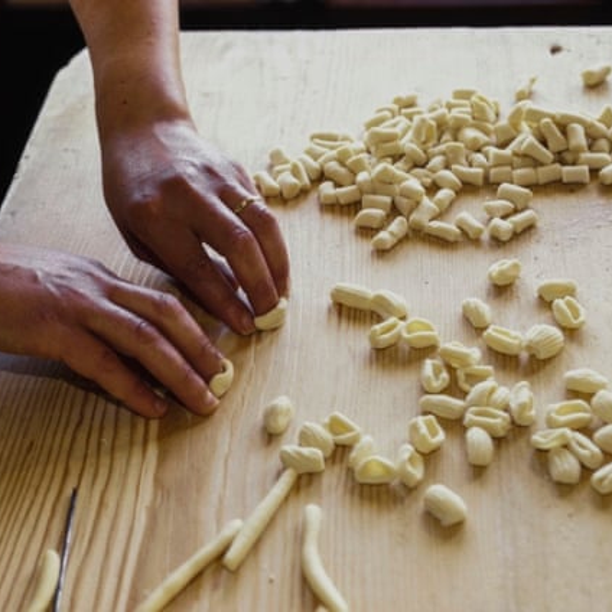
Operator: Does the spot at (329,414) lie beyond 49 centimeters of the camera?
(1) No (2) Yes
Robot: 2
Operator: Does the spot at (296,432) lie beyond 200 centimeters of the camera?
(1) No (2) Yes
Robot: 1
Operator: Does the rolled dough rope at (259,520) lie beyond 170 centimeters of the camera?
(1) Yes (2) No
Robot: 2
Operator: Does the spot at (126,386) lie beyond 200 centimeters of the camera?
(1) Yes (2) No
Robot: 2
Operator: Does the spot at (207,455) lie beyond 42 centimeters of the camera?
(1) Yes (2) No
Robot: 1
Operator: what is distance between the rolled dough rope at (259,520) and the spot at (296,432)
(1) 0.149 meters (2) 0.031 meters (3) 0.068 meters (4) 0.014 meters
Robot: 3
